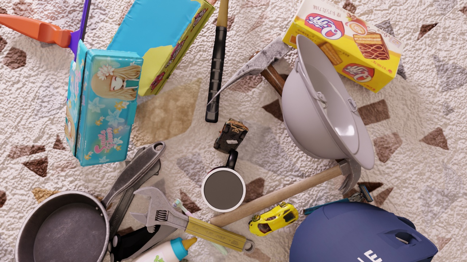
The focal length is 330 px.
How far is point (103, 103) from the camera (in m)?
0.597
